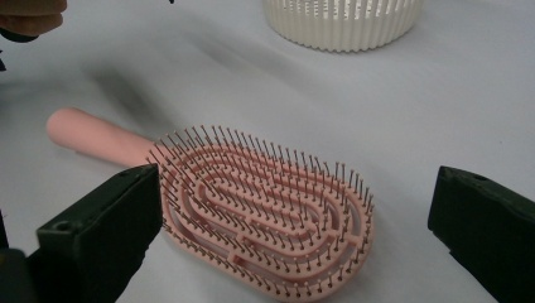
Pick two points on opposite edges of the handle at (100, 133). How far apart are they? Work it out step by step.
Physical span ~ 2.5 cm
Edges: (92, 155), (105, 121)
Span in pixels = sqrt((105 - 92)**2 + (155 - 121)**2) = 36 px
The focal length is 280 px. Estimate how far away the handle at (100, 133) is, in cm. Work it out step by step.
Depth = focal length * physical span / span in pixels = 280 * 2.5 / 36 = 19.4 cm
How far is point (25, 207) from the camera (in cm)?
18.7
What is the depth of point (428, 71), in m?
0.206
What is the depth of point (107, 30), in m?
0.337
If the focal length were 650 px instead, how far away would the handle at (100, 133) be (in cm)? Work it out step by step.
Depth = focal length * physical span / span in pixels = 650 * 2.5 / 36 = 45.1 cm
